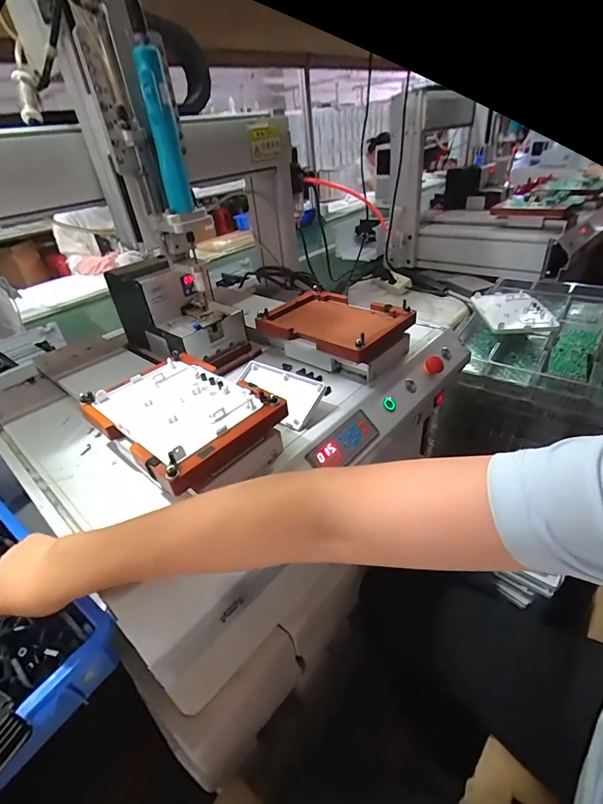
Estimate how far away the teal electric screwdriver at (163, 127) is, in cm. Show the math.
Edges: (144, 41), (184, 214)
Real size across the view: about 21.5 cm
Apparent size = sqrt((184 - 144)^2 + (214 - 41)^2) = 178 px
Focal length: about 390 px
Depth = focal length * real size / apparent size = 390 * 21.5 / 178 = 47.1 cm
